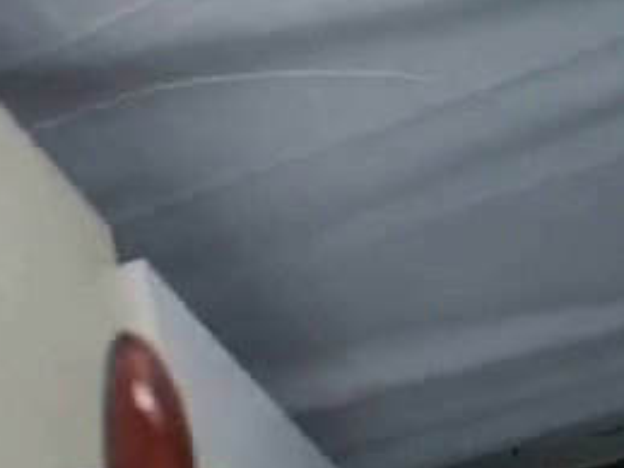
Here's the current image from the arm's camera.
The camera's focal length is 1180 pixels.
1. What distance separates the surface at x=302, y=365 from the camera?
The camera is separated from the surface at x=302, y=365 by 1.54 metres.
2. What distance separates the surface at x=560, y=51 from the camera?
The camera is separated from the surface at x=560, y=51 by 1.05 metres.
3. What distance separates the surface at x=581, y=363 from the camera?
The camera is separated from the surface at x=581, y=363 by 1.86 metres.
